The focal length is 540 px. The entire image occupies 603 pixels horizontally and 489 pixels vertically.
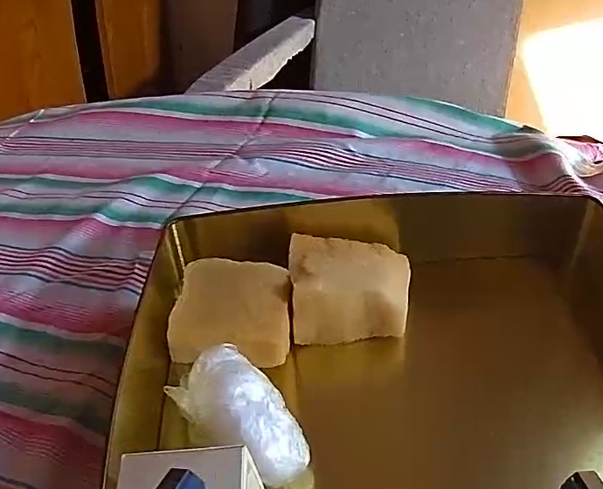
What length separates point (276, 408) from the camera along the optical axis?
0.226 meters

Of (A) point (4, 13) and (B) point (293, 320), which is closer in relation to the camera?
(B) point (293, 320)

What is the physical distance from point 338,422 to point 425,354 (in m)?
0.065

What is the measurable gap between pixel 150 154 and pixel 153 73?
3.040ft

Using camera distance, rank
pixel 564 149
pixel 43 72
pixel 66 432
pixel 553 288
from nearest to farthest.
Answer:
pixel 66 432 → pixel 553 288 → pixel 564 149 → pixel 43 72

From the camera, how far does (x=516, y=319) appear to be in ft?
0.991

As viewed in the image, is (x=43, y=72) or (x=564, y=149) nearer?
(x=564, y=149)

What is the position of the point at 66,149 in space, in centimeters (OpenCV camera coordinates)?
(-25.9, -11.1, 54.8)

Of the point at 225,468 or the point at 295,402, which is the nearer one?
the point at 225,468

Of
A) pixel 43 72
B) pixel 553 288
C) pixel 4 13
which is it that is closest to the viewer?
pixel 553 288

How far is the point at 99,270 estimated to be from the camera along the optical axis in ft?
1.210

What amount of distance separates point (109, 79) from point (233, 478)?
3.701ft

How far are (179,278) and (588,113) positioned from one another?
0.879 metres

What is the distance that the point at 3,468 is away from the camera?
0.786ft

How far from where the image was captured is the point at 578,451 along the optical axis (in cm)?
22.4

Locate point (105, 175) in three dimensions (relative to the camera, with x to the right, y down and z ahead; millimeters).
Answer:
(-188, -70, 489)

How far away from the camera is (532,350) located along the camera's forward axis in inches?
11.07

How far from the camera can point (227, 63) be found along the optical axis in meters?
0.784

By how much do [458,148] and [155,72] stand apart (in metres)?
1.069

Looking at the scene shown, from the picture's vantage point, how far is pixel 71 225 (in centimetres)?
42.0

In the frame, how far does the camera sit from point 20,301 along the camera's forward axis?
350 mm

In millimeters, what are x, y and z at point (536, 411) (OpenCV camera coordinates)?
(120, 85, 247)

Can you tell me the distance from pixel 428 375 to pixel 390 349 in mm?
27
